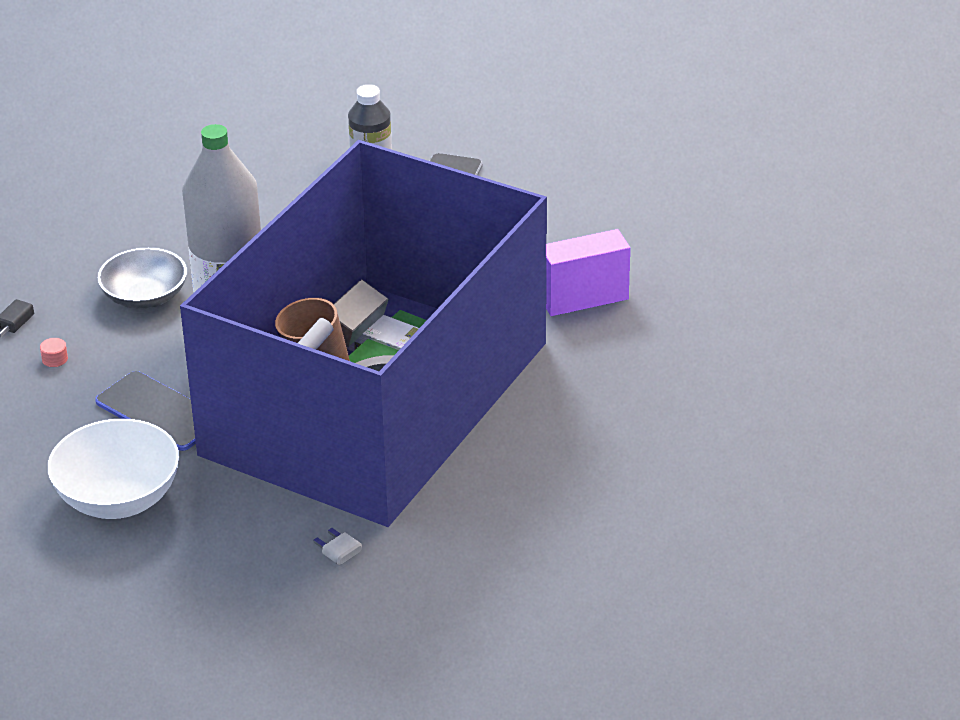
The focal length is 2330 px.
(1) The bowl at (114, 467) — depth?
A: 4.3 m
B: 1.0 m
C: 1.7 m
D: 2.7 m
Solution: D
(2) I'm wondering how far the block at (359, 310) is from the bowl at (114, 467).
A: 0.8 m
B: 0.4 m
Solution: B
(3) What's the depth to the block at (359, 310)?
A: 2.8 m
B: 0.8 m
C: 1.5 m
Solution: A
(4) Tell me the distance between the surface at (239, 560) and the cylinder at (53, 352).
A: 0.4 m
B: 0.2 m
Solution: A
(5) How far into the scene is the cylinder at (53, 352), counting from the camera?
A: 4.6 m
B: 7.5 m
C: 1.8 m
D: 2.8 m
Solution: D
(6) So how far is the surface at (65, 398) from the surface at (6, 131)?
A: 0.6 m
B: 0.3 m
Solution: A
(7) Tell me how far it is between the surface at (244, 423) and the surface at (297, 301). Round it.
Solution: 0.2 m
